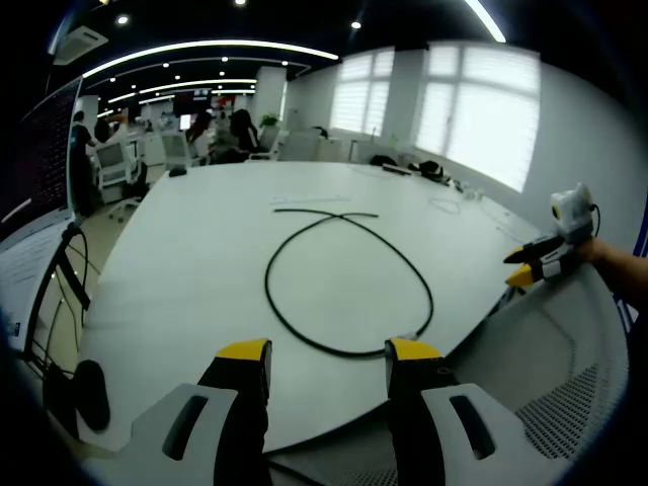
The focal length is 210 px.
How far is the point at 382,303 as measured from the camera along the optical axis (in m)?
0.327

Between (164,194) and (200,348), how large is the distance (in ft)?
1.732

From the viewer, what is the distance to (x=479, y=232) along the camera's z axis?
0.672m

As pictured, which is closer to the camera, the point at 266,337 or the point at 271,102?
the point at 266,337

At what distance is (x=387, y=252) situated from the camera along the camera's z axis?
0.449m

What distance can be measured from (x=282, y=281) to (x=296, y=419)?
20.9cm

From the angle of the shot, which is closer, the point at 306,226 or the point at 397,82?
the point at 306,226

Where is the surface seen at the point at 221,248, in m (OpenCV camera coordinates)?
(-0.198, 0.007, 0.365)

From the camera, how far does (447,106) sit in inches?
80.93

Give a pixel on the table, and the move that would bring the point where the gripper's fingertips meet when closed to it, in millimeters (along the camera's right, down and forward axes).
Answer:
(192, 252), offset (-251, -44, 223)

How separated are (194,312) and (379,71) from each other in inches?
162.56

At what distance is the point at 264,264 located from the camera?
354 mm

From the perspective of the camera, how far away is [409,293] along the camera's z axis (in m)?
0.357

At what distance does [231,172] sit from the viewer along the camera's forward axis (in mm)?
699

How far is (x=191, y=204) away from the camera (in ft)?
1.564

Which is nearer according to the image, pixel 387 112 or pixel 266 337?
pixel 266 337

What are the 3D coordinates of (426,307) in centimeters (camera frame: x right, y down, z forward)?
(17.2, 10.8, 33.3)

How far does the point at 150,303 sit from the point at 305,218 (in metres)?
0.380
